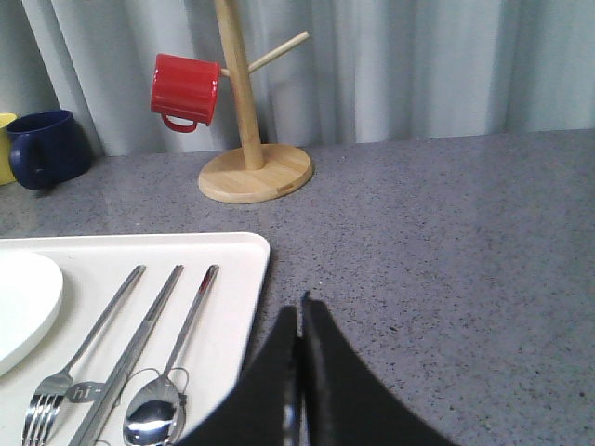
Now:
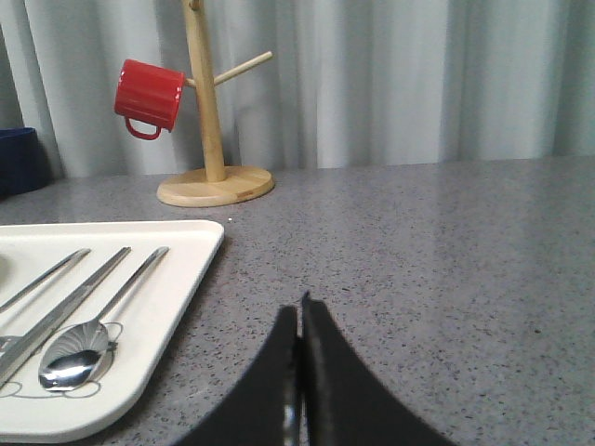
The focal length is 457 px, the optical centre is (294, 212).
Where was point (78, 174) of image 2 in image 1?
[117, 151]
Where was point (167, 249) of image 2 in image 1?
[218, 268]
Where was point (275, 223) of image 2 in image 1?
[318, 229]
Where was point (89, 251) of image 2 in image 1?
[144, 268]
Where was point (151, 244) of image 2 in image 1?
[201, 261]
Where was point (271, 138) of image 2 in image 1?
[307, 113]
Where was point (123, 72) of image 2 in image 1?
[157, 70]
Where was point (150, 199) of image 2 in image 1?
[192, 190]
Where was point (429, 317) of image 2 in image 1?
[475, 371]
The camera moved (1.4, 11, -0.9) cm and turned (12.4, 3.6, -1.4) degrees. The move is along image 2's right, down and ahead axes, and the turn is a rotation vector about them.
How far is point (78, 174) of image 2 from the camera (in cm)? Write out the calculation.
In image 1: (117, 151)
Lens distortion: small
With the camera's turn undone = (117, 151) rotated by (-12.4, -3.6, 1.4) degrees = (85, 245)
Parallax in y = 245 − 174 = 71 px
Pixels from centre = 245 − 212 = 33 px
Depth = (focal length × move down − pixels from centre × move ahead) ÷ parallax = (457 × 11 − 33 × (-0.9)) ÷ 71 = (5027 − (-29.7)) ÷ 71 = 5056.7 ÷ 71 = 71.2 cm
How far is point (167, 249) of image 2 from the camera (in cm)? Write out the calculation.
In image 1: (218, 268)
Lens distortion: small
With the camera's turn undone = (218, 268) rotated by (-12.4, -3.6, 1.4) degrees = (181, 372)
Parallax in y = 372 − 249 = 123 px
Pixels from centre = 372 − 212 = 160 px
Depth = (focal length × move down − pixels from centre × move ahead) ÷ parallax = (457 × 11 − 160 × (-0.9)) ÷ 123 = (5027 − (-144)) ÷ 123 = 5171 ÷ 123 = 42.0 cm
